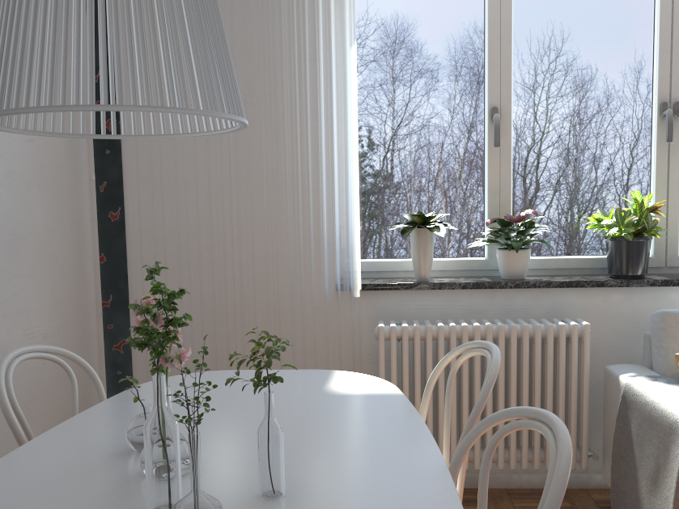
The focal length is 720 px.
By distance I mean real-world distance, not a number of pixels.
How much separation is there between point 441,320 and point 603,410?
819 mm

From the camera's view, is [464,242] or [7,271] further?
[464,242]

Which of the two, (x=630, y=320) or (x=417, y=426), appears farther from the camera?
(x=630, y=320)

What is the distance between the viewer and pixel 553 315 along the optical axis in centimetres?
315

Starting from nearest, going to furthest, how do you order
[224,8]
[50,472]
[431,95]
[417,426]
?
[50,472], [417,426], [224,8], [431,95]

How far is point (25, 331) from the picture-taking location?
259 centimetres

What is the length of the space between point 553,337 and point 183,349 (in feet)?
6.56

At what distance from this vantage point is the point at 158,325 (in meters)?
1.34

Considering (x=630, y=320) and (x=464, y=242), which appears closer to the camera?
(x=630, y=320)

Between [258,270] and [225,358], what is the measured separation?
430 mm

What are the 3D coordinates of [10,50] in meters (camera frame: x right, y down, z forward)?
(-0.32, -0.20, 0.71)

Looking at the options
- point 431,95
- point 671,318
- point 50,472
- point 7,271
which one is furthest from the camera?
point 431,95

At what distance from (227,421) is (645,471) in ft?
5.07

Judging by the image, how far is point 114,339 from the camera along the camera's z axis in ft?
10.7

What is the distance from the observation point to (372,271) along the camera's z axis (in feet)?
11.2

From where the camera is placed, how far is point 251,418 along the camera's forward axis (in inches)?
67.3

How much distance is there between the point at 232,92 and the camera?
0.80 metres

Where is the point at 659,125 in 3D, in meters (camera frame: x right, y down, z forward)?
(1.45, -0.58, 3.28)

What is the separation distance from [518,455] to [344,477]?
1.90 m

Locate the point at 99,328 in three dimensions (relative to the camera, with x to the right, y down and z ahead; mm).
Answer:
(-1093, 336, 3254)

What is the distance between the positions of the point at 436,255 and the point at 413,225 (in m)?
0.30

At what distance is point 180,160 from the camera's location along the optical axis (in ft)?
10.2

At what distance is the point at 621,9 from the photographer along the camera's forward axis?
3295mm
